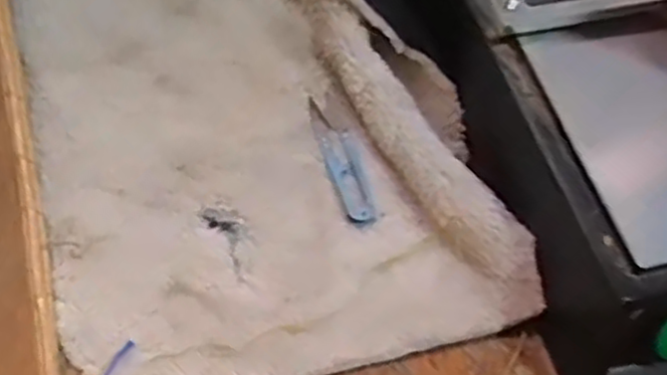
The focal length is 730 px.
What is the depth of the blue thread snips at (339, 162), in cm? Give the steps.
Edge pixels: (315, 100), (356, 226)
Actual size ~ 8.7 cm
Size in pixels = sqrt((356 - 315)**2 + (226 - 100)**2) = 133 px
Depth = focal length * actual size / size in pixels = 730 * 8.7 / 133 = 47.8 cm
